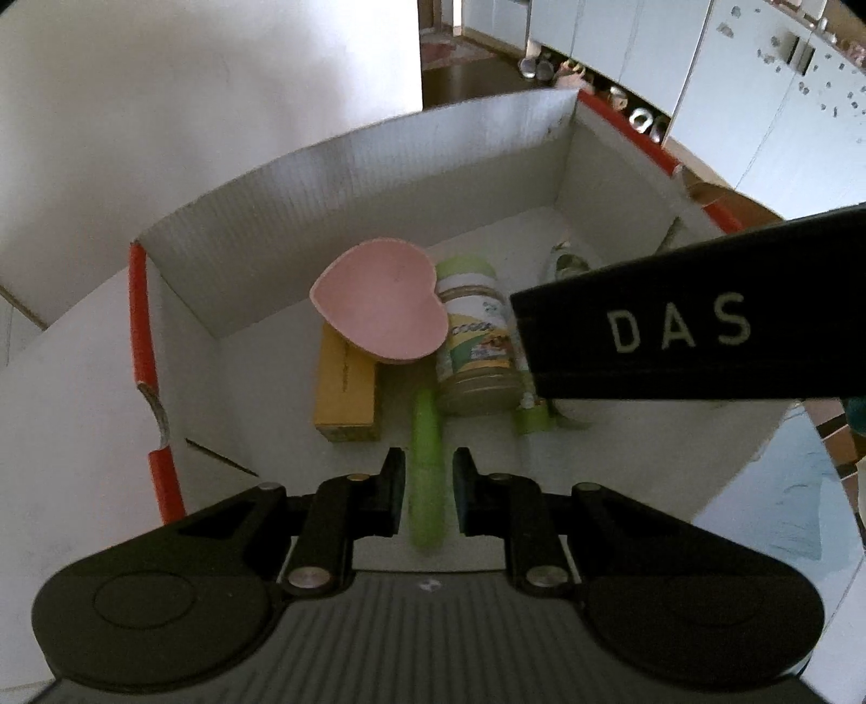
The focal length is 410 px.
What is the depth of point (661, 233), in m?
0.205
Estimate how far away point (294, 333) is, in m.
0.249
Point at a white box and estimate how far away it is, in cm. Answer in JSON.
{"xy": [352, 179], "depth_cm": 20.1}
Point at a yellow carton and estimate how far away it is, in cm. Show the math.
Pixel: (347, 390)
Edges: (316, 382), (378, 382)
Span in the image = 378 − 316 = 62 px
Actual span ≈ 3.2 cm
Distance from the camera = focal length × actual span / span in the image = 410 × 3.2 / 62 = 21.2 cm
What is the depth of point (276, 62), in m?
0.689
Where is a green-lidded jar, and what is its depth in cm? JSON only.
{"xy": [477, 347], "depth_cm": 19.5}
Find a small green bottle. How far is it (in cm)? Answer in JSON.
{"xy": [533, 420], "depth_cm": 20.6}
